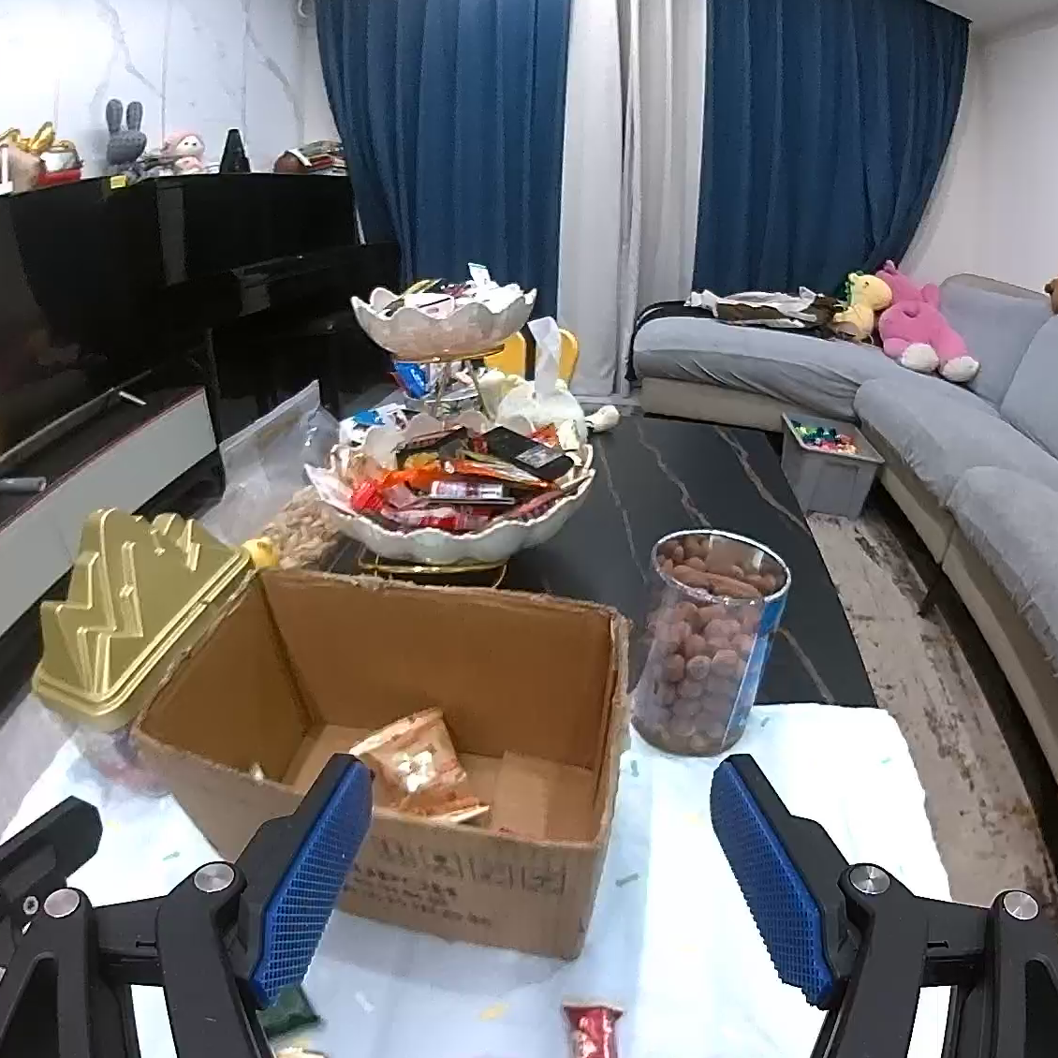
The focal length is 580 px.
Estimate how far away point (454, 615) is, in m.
0.33
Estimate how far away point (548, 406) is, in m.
0.78
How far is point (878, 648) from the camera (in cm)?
111.3
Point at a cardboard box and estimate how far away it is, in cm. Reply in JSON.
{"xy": [306, 662], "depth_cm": 38.0}
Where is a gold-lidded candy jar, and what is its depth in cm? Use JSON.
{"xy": [717, 687], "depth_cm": 37.8}
